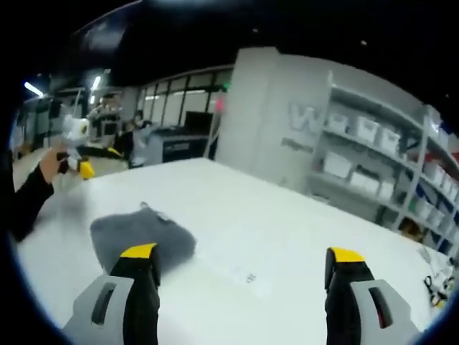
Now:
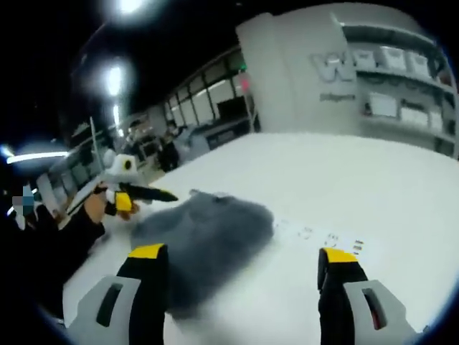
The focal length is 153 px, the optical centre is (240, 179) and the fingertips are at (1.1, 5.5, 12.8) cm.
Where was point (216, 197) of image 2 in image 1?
[160, 217]
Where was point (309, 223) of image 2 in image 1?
[223, 254]
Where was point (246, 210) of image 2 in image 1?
[180, 235]
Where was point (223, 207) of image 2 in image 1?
[164, 227]
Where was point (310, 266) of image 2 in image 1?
[213, 289]
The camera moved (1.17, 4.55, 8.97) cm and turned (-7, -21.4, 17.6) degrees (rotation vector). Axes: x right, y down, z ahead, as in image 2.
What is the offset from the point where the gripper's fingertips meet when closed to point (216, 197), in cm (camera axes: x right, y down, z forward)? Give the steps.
Same point in image 1: (160, 217)
Lens distortion: too large to triangulate
Depth ≈ 25.0 cm
Right of the camera = (x - centre x) · depth / focal length = (216 - 240) · 25.0 / 153 = -3.9 cm
Down from the camera = (y - centre y) · depth / focal length = (197 - 179) · 25.0 / 153 = 2.9 cm
Offset = (right, down, depth) - fingertips = (-3.9, 2.9, 25.0) - (1.1, 5.5, 12.8) = (-5.0, -2.6, 12.2) cm
Is that point where the fingertips would close? no
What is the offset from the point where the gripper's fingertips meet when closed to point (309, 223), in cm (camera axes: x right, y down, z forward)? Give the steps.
Same point in image 1: (223, 254)
Lens distortion: small
With the camera's turn undone = (223, 254) rotated by (7, 21.4, -17.6) degrees = (301, 228)
Shift in x = 301 - 309 = -8 px, too small to triangulate
Depth ≈ 21.9 cm
Right of the camera ≈ 11.1 cm
Down from the camera ≈ 7.0 cm
Offset = (right, down, depth) - fingertips = (11.1, 7.0, 21.9) - (1.1, 5.5, 12.8) = (10.0, 1.5, 9.1) cm
Is that point where the fingertips would close? no
